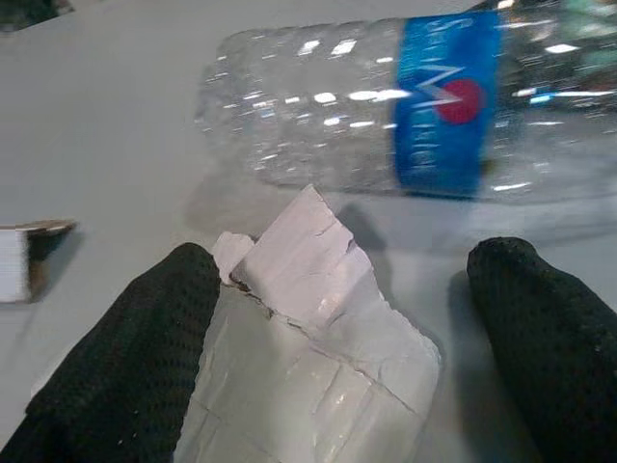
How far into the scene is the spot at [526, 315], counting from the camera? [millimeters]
72
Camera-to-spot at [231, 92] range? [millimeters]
124
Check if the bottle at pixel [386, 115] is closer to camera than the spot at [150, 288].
no
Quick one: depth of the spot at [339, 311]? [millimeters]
87
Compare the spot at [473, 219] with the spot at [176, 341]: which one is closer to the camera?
spot at [176, 341]
